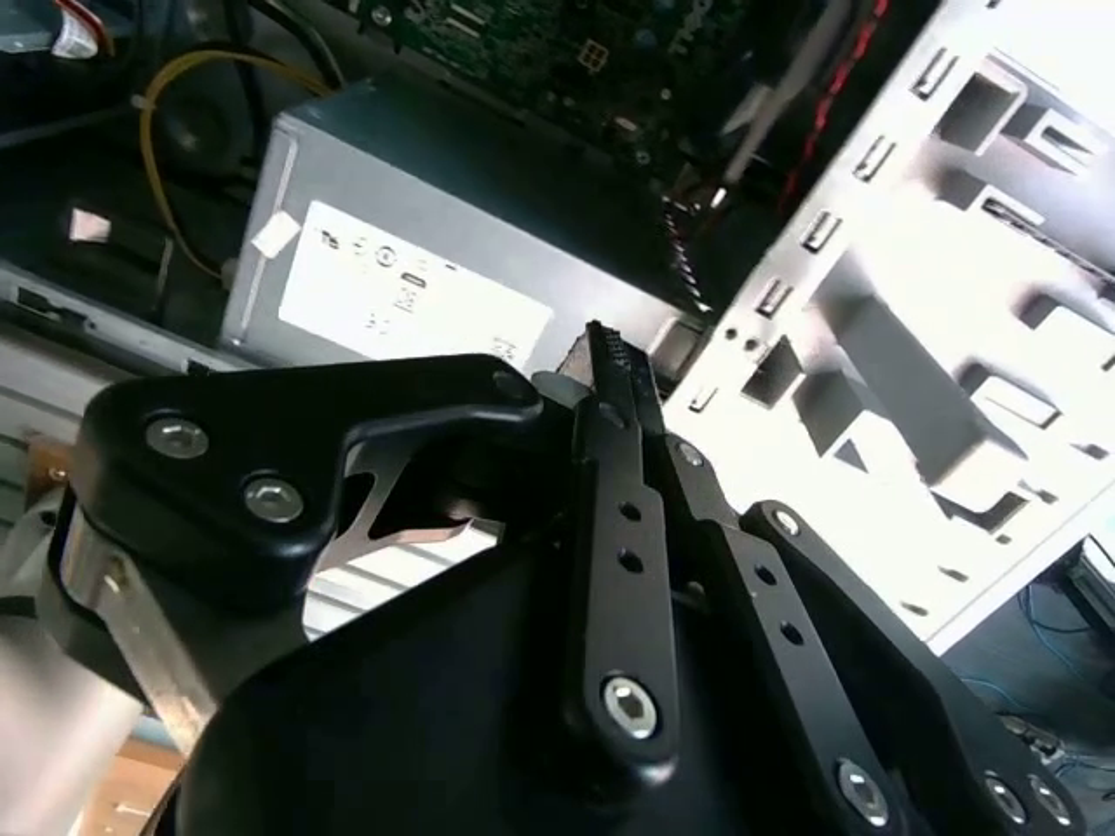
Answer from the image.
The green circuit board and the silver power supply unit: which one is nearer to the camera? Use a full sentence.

Between the green circuit board and the silver power supply unit, the one that comes first in depth is the silver power supply unit.

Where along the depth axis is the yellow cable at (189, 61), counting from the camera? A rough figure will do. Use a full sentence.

Looking through the camera, the yellow cable at (189, 61) is about 28 cm away.

